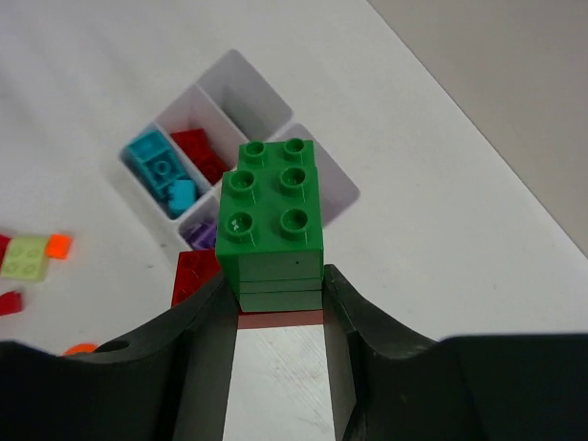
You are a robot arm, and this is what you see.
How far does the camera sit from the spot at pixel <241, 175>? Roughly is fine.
12cm

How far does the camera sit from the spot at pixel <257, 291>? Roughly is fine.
14cm

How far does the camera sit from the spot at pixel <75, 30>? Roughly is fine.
47cm

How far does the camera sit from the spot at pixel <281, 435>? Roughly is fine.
39cm

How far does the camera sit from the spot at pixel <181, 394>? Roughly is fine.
7cm

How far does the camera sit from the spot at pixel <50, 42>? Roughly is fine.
46cm

